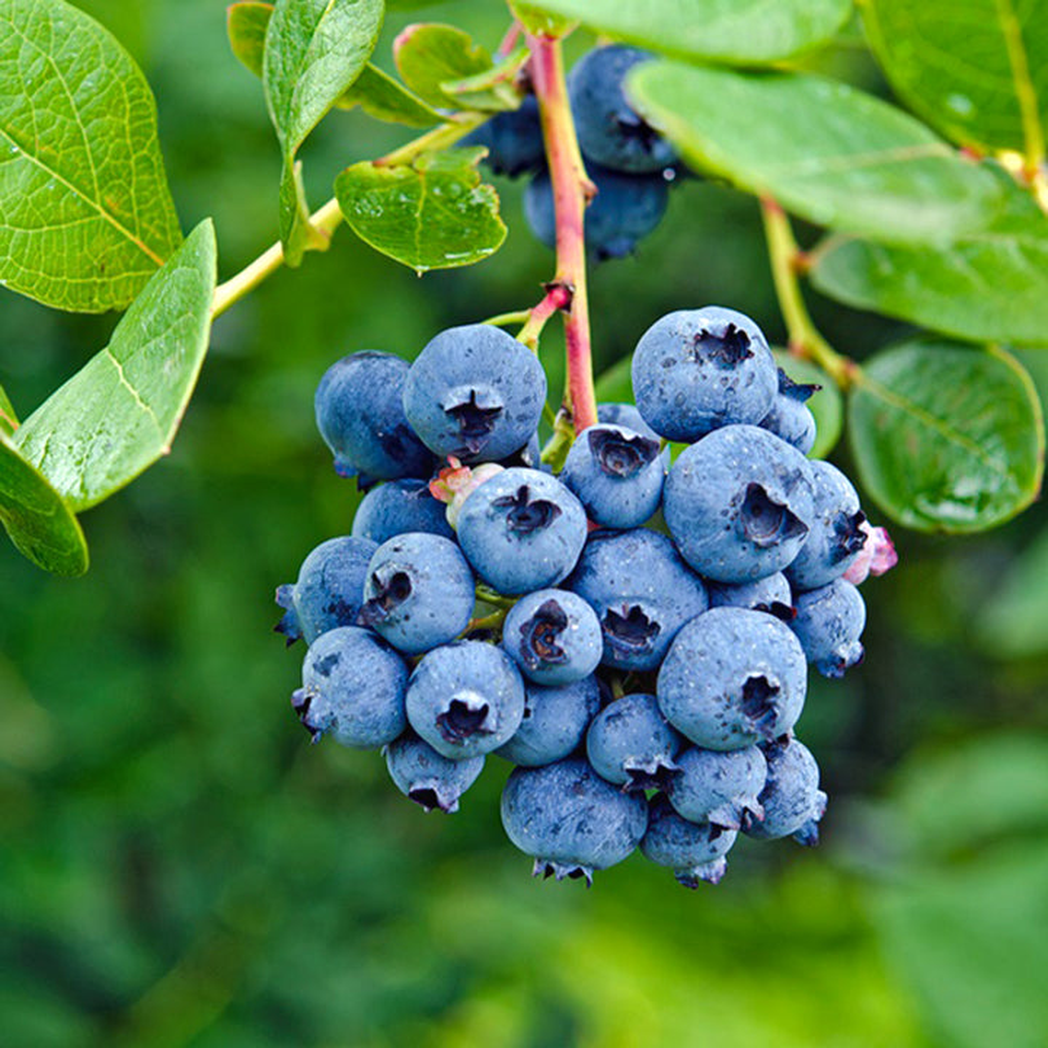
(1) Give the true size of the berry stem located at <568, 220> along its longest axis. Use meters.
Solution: 0.05 meters
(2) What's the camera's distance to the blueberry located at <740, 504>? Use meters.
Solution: 0.19 meters
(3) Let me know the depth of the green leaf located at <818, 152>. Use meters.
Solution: 0.17 meters
